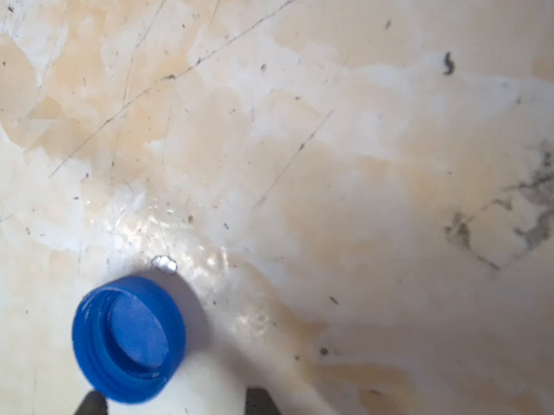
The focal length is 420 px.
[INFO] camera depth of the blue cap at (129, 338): 0.123 m
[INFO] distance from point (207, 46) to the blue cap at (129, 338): 0.084 m
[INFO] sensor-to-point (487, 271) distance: 0.110 m
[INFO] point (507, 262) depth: 0.109 m
